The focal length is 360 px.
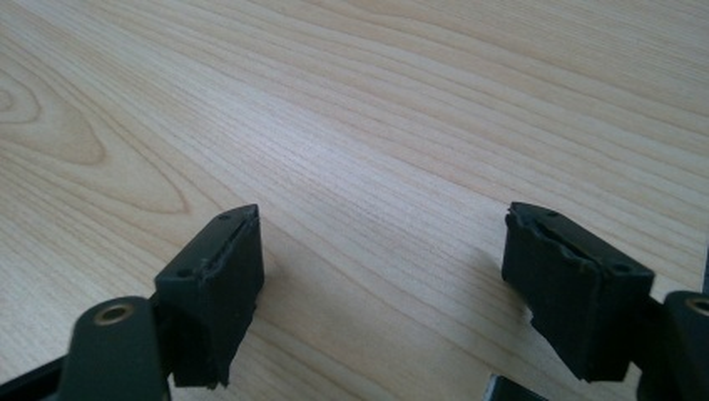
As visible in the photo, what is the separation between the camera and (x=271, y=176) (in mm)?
123

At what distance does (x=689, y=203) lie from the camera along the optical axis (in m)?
0.117

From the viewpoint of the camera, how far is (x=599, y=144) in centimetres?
13.0

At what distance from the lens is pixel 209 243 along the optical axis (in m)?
0.071

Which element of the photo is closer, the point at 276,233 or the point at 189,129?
the point at 276,233

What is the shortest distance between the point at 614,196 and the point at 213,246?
12.4cm

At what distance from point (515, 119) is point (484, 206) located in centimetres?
4.2

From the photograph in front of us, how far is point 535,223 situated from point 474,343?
3.8 centimetres

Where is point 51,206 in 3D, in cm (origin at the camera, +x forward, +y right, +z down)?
(11.7, -9.8, 0.2)

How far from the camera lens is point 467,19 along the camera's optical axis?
16.7 cm

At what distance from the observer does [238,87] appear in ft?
0.471

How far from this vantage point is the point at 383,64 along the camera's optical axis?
5.94 inches

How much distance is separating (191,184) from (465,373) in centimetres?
10.1

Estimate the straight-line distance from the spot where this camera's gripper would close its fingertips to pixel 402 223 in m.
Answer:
0.006

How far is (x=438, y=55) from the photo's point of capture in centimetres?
15.3

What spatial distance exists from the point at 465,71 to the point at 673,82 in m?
0.083

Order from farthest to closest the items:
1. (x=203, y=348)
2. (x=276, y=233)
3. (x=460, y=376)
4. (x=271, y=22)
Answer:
(x=271, y=22) → (x=276, y=233) → (x=460, y=376) → (x=203, y=348)

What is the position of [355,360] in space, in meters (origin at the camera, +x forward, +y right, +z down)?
(0.094, 0.000, 0.041)

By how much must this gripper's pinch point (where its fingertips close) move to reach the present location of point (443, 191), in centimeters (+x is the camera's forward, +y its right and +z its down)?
(0.7, 2.1, -0.9)

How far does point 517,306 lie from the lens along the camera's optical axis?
10.1cm

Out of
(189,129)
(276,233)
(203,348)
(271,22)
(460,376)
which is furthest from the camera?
(271,22)

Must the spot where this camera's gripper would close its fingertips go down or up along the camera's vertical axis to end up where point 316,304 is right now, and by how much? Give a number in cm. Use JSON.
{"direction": "down", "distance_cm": 2.3}

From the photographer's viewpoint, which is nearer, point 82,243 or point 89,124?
point 82,243

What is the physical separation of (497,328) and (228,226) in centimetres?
7.5

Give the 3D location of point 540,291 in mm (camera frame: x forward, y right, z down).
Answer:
(75, 39, 19)

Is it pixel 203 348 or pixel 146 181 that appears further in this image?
pixel 146 181

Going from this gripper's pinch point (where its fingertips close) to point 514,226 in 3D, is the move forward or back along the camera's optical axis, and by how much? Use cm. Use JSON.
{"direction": "back", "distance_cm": 2.9}
